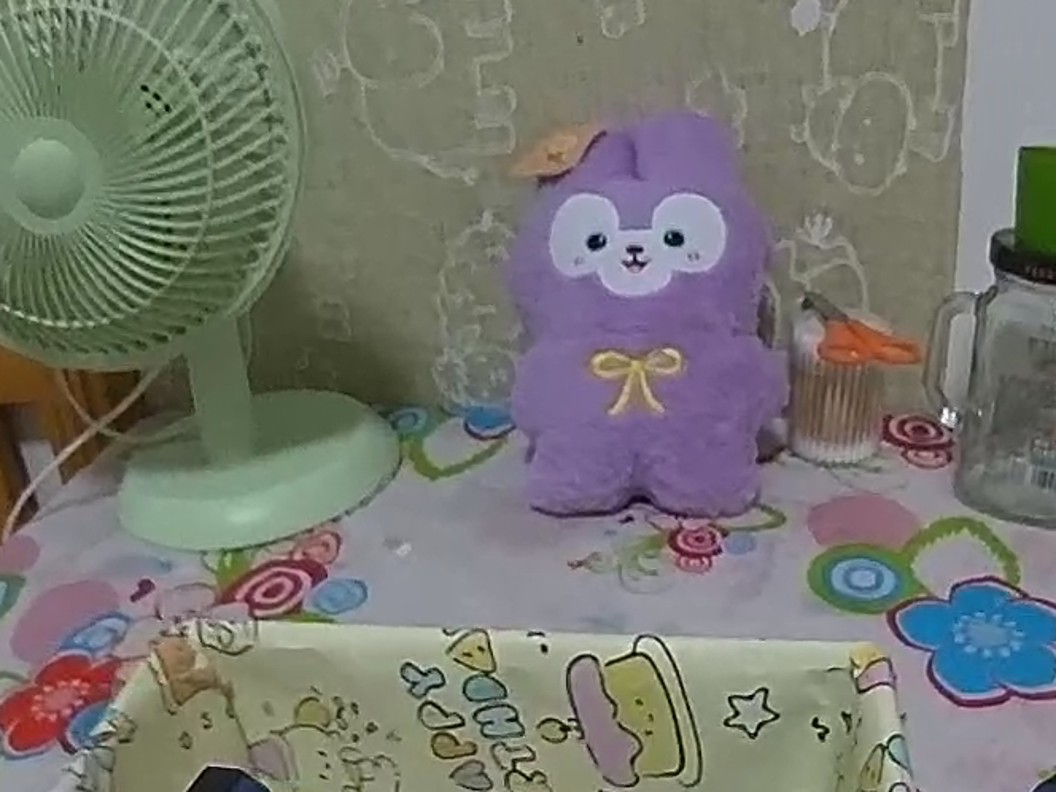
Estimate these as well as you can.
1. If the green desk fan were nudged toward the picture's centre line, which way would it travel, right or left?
Right.
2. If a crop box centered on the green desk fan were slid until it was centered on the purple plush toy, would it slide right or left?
Right.
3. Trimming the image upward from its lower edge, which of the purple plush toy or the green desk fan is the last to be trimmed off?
The green desk fan.
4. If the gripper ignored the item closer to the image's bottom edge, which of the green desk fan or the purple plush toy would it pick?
The green desk fan.
